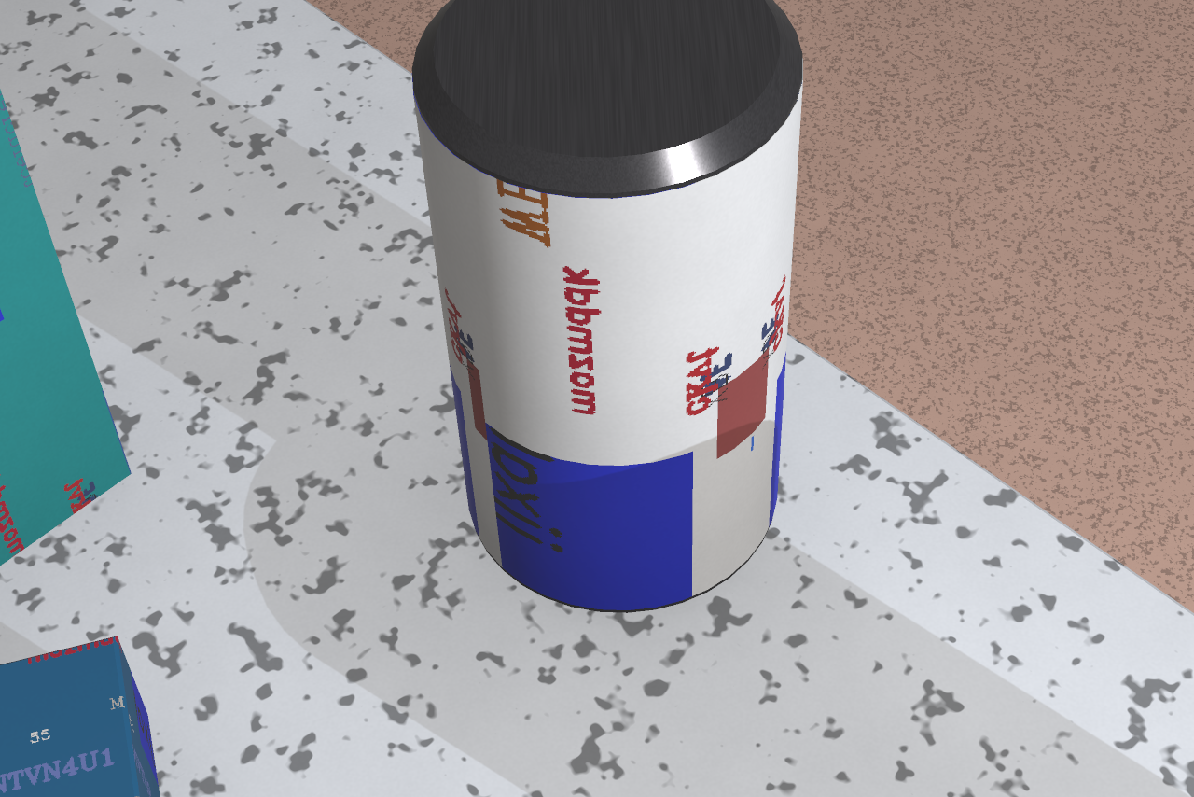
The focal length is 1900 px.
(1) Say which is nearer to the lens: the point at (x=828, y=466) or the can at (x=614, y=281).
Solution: the can at (x=614, y=281)
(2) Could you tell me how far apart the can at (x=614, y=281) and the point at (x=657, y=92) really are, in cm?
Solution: ~3.1 cm
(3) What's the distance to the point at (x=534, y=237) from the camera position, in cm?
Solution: ~30.9 cm
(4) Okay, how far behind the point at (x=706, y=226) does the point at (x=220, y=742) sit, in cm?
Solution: ~6.2 cm
